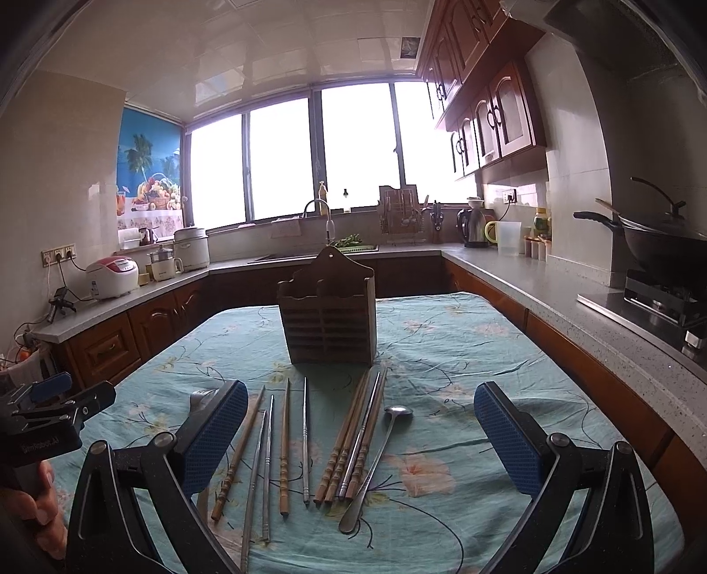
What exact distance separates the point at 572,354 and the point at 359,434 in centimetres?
35.9

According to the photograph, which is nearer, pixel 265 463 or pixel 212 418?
pixel 212 418

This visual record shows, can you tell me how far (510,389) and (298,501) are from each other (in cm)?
27.0

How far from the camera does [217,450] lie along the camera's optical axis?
2.88 inches

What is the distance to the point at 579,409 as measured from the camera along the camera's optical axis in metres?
0.217

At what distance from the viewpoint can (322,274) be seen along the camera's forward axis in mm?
431

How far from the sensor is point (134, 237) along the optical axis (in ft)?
4.184

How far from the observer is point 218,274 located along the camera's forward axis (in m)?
1.442

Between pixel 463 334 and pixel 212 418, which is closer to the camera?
pixel 212 418

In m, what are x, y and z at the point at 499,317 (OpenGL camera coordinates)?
(0.296, -0.032, -0.519)

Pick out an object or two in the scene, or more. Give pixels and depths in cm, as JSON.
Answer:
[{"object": "upright holder", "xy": [327, 315], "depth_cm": 38.8}, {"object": "table", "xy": [449, 434], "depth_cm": 23.9}]

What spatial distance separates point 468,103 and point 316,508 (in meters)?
1.679

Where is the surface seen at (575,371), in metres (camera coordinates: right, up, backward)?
(0.345, -0.110, -0.322)

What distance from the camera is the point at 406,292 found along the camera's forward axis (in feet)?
4.560

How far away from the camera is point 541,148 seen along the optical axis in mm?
702

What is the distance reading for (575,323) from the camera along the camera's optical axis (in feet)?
1.095

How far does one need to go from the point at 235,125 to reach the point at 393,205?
4.960ft

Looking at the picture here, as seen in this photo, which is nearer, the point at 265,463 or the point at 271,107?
the point at 265,463
